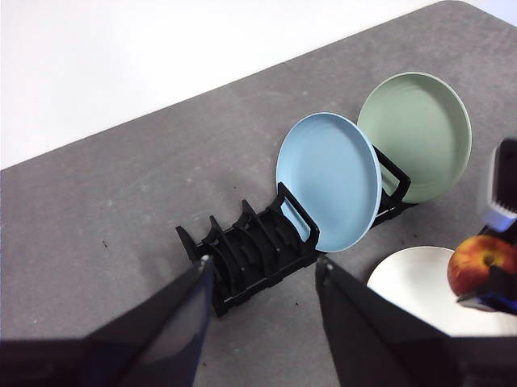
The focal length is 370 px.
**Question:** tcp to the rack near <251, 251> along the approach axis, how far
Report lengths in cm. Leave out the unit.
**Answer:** 38.5

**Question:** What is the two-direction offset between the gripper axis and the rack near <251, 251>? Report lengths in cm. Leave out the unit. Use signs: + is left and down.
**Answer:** (2.0, 21.0)

